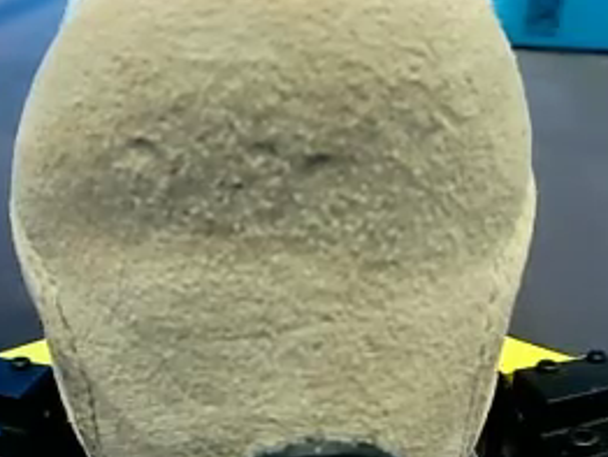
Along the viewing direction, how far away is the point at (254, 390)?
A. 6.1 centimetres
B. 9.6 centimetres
A
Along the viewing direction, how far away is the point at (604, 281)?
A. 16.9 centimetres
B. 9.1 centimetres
A
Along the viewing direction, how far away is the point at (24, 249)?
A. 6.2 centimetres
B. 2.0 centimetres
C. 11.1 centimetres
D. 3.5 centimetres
A
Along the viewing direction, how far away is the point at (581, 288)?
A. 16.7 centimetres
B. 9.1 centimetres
A
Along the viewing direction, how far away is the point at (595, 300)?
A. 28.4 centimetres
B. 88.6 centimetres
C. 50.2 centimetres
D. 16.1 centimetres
D
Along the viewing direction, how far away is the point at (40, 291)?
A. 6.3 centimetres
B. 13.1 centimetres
A
